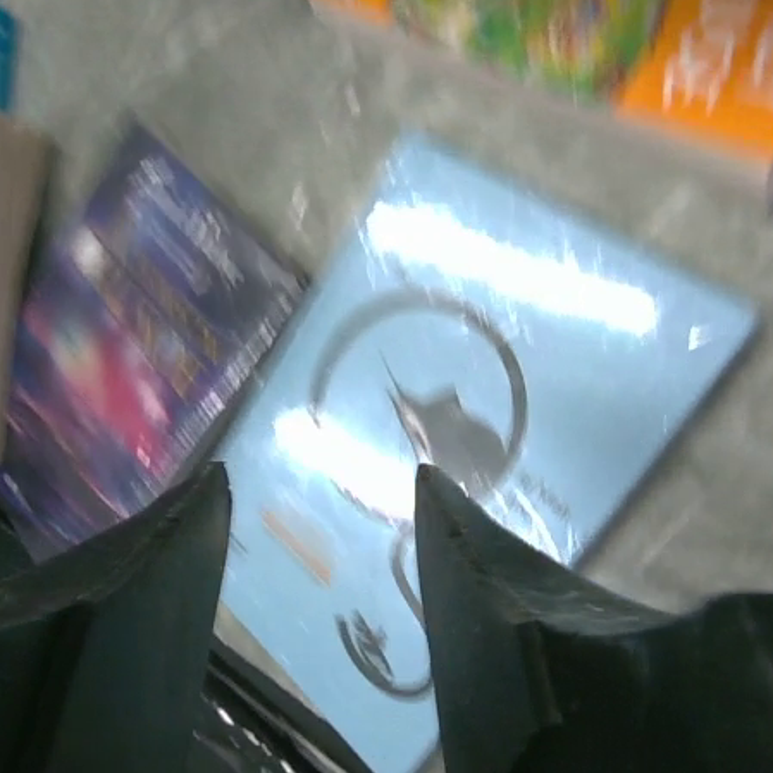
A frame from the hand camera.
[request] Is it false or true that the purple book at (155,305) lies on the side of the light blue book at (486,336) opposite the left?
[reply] false
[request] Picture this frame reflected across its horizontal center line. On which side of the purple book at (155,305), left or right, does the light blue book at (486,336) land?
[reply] right
